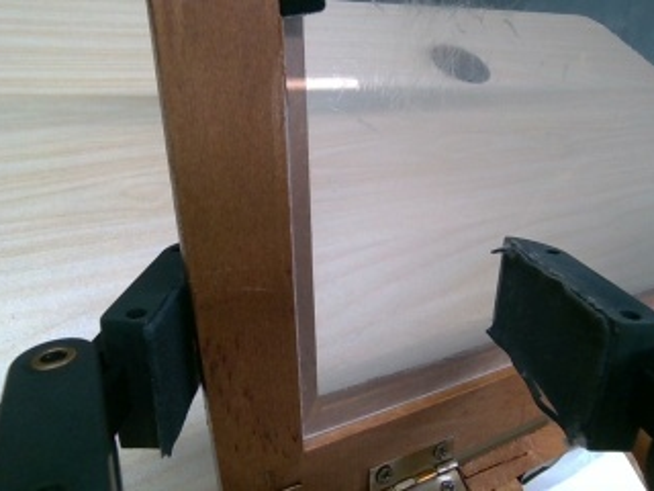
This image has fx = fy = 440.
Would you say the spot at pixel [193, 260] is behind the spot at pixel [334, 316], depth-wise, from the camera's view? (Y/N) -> N
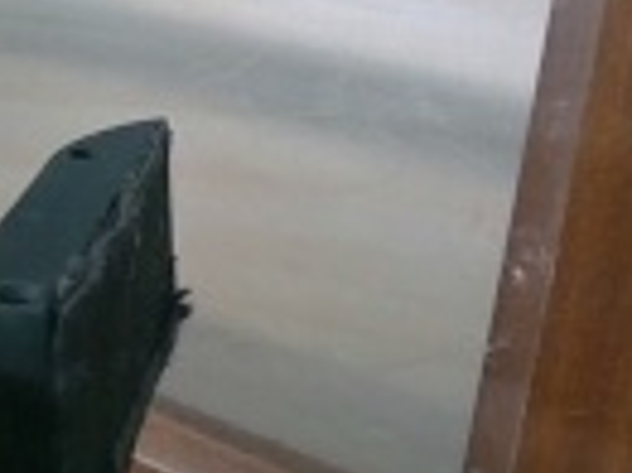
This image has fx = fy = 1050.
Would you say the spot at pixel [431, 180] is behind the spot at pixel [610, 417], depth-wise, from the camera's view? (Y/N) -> Y
